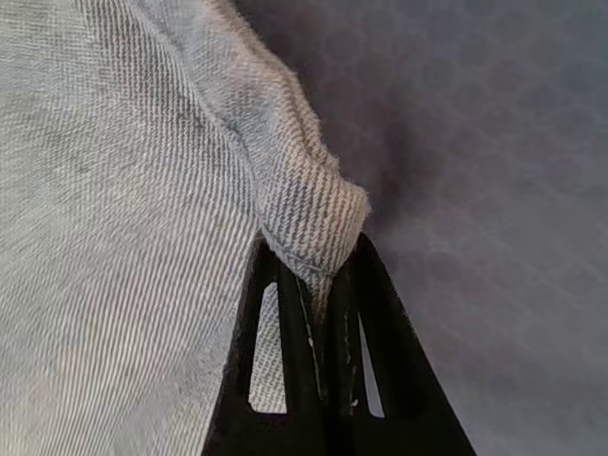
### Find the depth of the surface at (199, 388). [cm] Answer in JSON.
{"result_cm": 13.5}

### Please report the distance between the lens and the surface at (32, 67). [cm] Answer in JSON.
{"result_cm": 12.3}

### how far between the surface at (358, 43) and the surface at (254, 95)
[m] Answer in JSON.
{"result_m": 0.028}

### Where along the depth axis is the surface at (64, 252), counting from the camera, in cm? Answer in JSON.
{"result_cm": 13.4}

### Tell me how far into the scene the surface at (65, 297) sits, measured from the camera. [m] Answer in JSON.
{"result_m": 0.138}

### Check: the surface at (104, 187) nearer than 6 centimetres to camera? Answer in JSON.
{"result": false}

